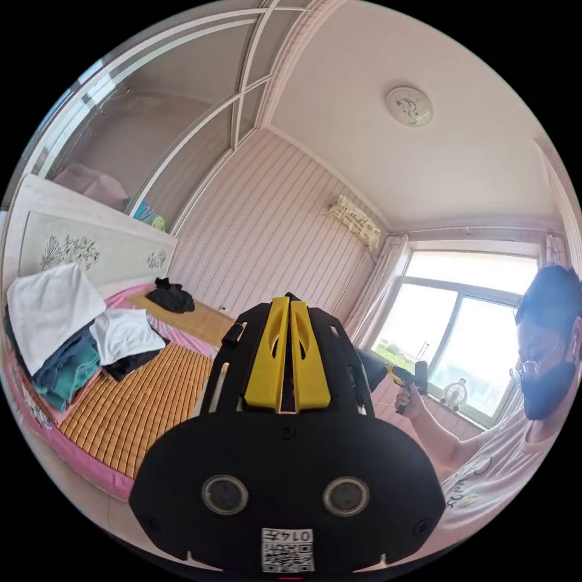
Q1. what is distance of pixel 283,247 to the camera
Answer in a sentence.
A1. Pixel 283,247 sits 240 centimeters from the camera.

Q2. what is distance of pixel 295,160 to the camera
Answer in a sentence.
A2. Pixel 295,160 sits 211 centimeters from the camera.

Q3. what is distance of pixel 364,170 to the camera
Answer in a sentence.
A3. Pixel 364,170 sits 204 centimeters from the camera.

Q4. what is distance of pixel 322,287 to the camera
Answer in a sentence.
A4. Pixel 322,287 sits 277 centimeters from the camera.

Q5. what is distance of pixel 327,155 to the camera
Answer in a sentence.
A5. Pixel 327,155 sits 203 centimeters from the camera.

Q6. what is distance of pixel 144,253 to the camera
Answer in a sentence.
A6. Pixel 144,253 sits 118 centimeters from the camera.

